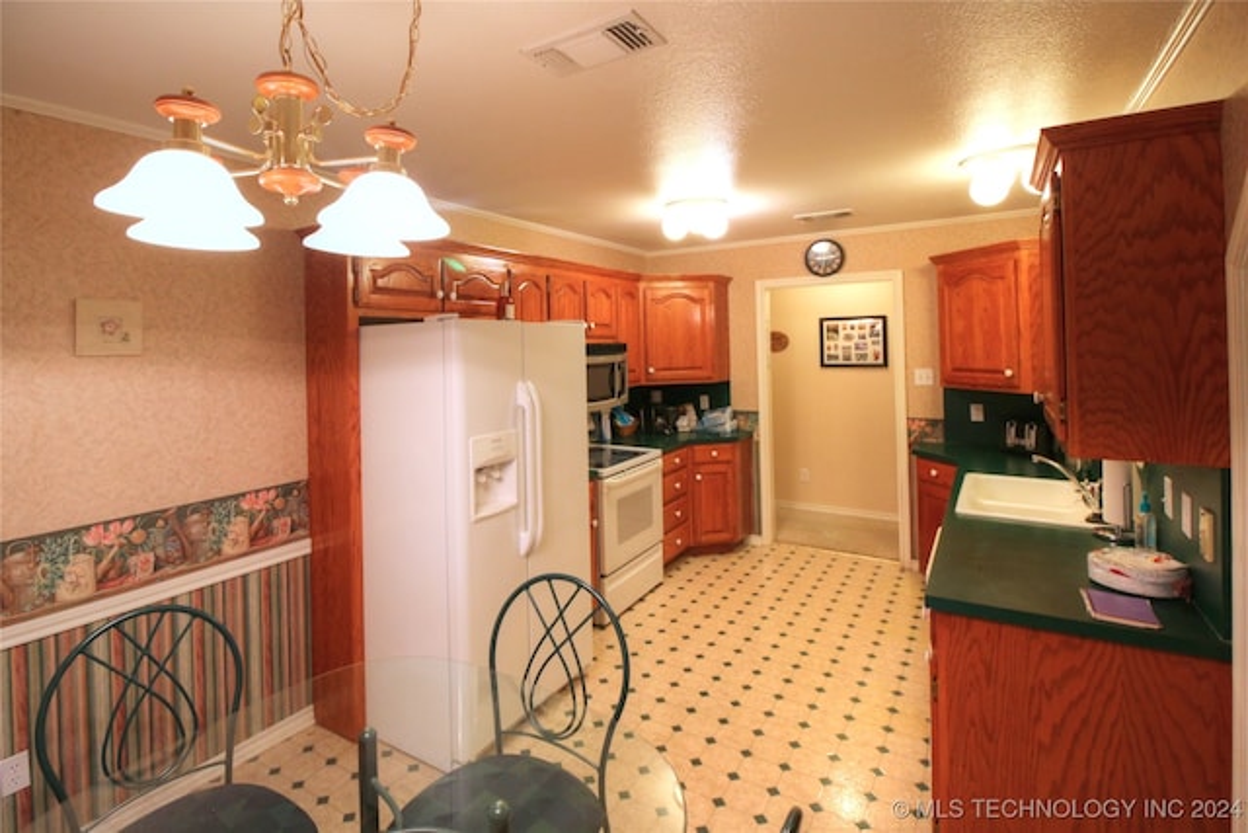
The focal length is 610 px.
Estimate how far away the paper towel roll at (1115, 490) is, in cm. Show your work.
Edges: (1118, 460), (1116, 526)
True span ≈ 24.9 cm
Apparent span = sqrt((1118 - 1116)^2 + (526 - 460)^2) = 66 px
Distance = focal length * true span / apparent span = 610 * 24.9 / 66 = 230.1 cm
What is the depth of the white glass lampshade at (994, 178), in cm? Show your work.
Edges: (990, 156), (990, 207)
True span ≈ 22.5 cm
Apparent span = 207 - 156 = 51 px
Distance = focal length * true span / apparent span = 610 * 22.5 / 51 = 269.1 cm
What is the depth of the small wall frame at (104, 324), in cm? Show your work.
Edges: (74, 327), (143, 327)
True span ≈ 22.9 cm
Apparent span = 143 - 74 = 69 px
Distance = focal length * true span / apparent span = 610 * 22.9 / 69 = 202.4 cm
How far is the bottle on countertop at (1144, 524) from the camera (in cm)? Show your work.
Edges: (1146, 491), (1146, 548)
True span ≈ 18.3 cm
Apparent span = 548 - 491 = 57 px
Distance = focal length * true span / apparent span = 610 * 18.3 / 57 = 195.8 cm
